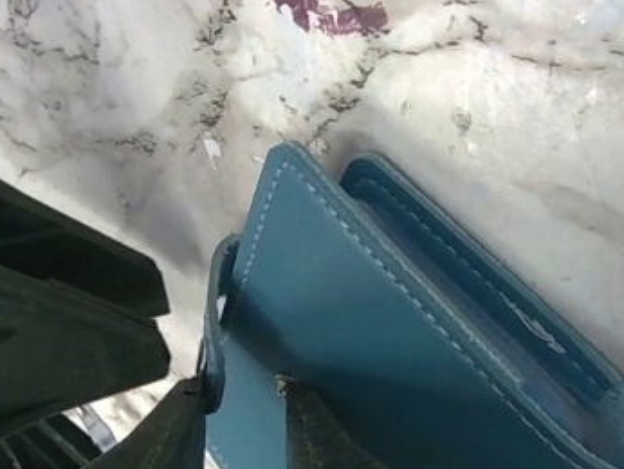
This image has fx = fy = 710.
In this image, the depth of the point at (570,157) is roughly 10 centimetres.
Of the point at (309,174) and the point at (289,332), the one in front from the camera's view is the point at (309,174).
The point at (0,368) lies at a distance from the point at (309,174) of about 8 centimetres.
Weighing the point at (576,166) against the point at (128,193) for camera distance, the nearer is the point at (576,166).
